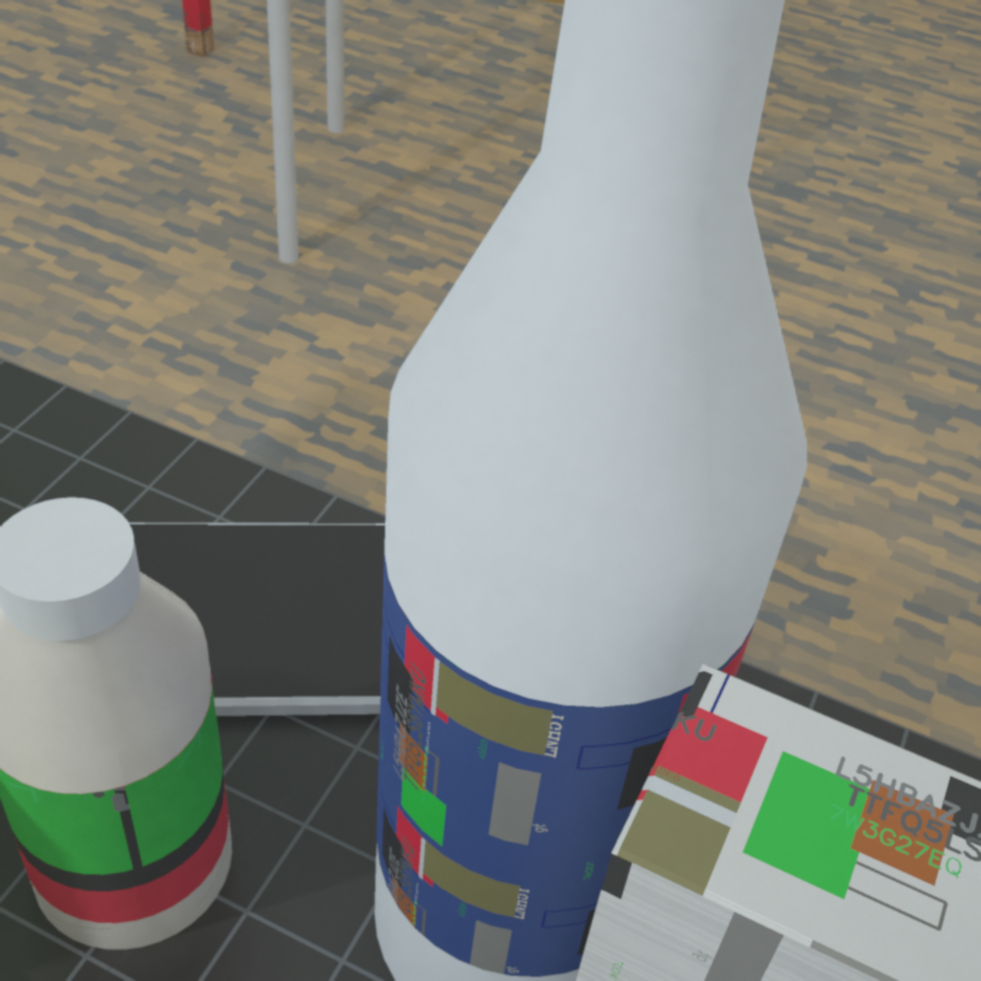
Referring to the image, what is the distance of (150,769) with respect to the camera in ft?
0.98

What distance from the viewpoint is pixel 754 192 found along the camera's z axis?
6.928ft

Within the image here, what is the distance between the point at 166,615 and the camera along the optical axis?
29.7 centimetres

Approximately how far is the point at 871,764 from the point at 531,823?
0.290 feet

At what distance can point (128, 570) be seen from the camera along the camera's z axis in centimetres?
27.5

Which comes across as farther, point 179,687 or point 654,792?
point 179,687

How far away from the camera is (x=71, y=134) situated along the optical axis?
2077 mm

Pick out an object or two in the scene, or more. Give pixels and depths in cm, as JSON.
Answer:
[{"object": "bottle", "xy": [106, 732], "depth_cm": 28.4}]

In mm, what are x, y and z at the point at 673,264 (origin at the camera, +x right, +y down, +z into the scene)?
(27, -33, 189)

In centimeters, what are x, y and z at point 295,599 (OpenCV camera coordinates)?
(-6.5, 3.6, 42.8)

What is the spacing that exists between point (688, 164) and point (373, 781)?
25.7 cm

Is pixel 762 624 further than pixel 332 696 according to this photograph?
Yes

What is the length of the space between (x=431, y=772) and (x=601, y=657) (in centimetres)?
6.1

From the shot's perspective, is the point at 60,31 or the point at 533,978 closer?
the point at 533,978

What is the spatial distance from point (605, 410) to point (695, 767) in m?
0.06

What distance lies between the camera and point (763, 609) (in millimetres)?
1470

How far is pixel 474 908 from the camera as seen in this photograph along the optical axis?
0.956ft

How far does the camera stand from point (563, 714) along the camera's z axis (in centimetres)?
23.4
